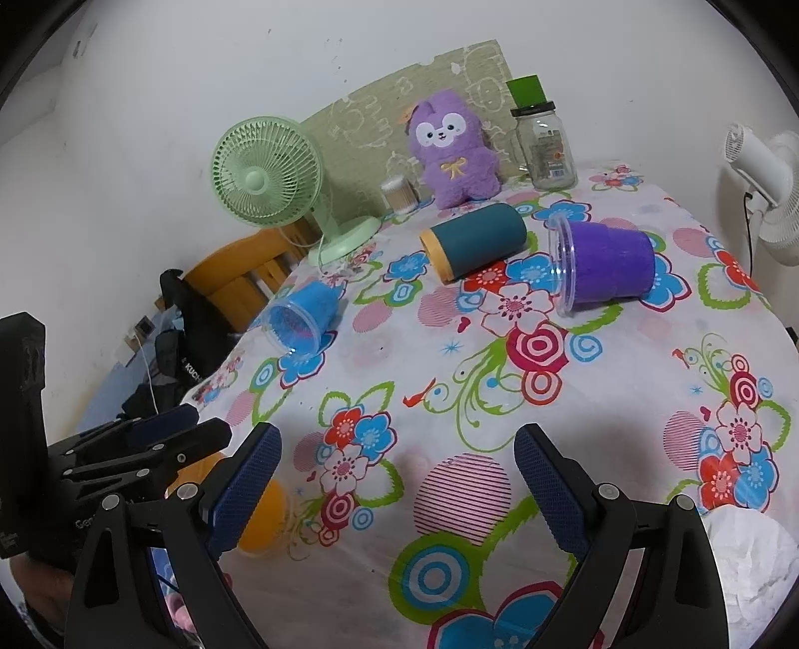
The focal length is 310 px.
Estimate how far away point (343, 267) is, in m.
0.51
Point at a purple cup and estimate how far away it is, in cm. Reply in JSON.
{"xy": [600, 262], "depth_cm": 17.1}
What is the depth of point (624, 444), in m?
0.13
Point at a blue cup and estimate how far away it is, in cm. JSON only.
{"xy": [314, 305], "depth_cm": 33.4}
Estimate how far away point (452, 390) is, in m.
0.22
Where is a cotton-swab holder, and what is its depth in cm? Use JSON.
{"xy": [464, 244], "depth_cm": 29.1}
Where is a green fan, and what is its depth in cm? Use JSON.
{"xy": [267, 169], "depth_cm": 41.2}
